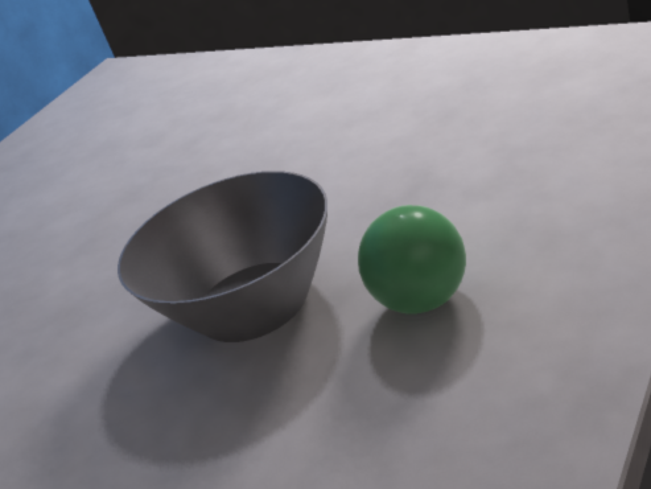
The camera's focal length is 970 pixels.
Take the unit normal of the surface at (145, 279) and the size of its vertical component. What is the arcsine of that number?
27°
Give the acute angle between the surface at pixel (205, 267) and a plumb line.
31°
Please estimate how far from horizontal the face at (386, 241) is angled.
34°
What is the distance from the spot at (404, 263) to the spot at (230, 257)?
176 mm
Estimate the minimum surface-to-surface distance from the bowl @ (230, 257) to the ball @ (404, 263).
26 mm
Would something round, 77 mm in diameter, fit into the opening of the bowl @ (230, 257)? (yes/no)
yes
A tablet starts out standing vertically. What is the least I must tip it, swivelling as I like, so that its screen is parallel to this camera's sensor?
32°
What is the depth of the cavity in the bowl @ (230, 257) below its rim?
57 mm
